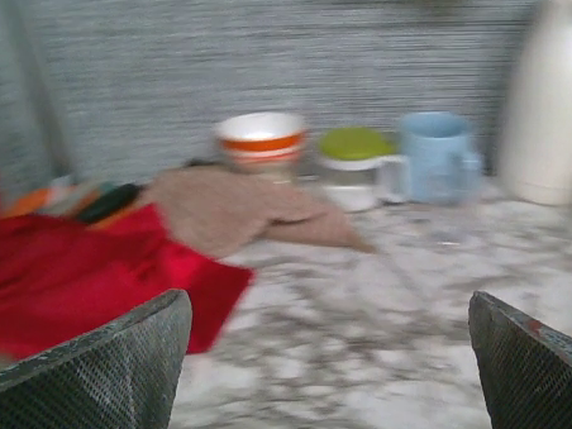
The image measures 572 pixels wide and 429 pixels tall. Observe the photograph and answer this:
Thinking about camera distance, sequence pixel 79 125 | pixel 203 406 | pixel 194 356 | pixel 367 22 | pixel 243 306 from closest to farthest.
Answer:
1. pixel 203 406
2. pixel 194 356
3. pixel 243 306
4. pixel 367 22
5. pixel 79 125

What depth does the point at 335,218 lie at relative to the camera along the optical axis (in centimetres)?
56.0

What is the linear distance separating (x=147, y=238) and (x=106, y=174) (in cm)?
28.2

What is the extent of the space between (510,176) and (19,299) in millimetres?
553

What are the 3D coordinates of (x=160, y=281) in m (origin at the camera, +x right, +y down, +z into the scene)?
(-0.122, 0.066, 0.493)

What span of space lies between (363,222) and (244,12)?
314 mm

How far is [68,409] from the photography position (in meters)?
0.09

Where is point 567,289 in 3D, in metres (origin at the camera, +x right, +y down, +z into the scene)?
(0.275, 0.073, 0.456)

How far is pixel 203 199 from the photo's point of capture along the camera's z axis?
0.56 metres

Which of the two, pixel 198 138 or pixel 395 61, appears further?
pixel 198 138

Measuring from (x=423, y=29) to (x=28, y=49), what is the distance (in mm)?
512

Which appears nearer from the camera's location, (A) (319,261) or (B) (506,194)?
(A) (319,261)

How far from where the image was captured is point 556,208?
0.59 metres

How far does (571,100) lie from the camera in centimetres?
52.7

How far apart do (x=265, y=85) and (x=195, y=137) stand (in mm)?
126

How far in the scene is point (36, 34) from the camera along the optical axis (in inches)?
26.71

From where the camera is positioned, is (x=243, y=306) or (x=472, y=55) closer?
(x=243, y=306)

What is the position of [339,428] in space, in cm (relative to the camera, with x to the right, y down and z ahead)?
(3.9, 15.4, 34.7)

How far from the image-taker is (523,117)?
57.2 centimetres

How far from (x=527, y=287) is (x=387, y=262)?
0.14m

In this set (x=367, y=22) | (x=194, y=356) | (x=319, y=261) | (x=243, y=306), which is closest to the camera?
(x=194, y=356)

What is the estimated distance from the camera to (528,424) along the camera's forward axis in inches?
3.86

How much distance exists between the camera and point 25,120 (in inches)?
27.24
